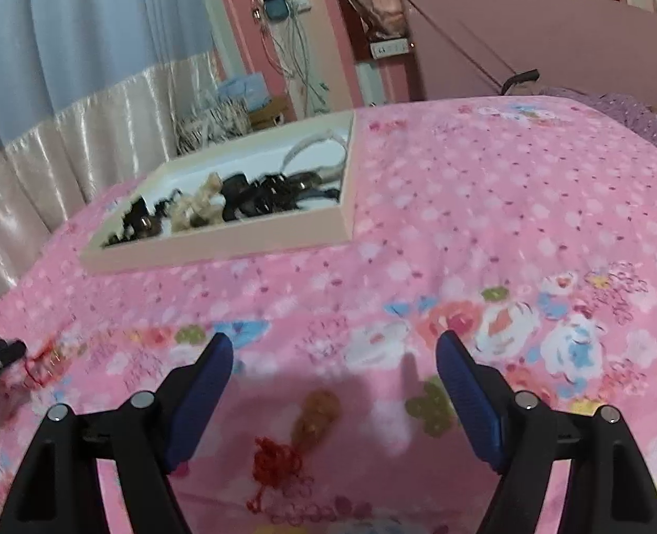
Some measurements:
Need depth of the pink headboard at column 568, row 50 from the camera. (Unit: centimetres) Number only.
77.3
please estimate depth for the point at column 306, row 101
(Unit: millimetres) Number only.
1196
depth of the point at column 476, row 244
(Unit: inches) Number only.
7.8
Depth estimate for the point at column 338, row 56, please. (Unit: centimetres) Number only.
106.1
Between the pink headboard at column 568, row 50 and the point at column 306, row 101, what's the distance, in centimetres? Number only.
112.4
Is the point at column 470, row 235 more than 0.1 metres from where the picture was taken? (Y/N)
Y
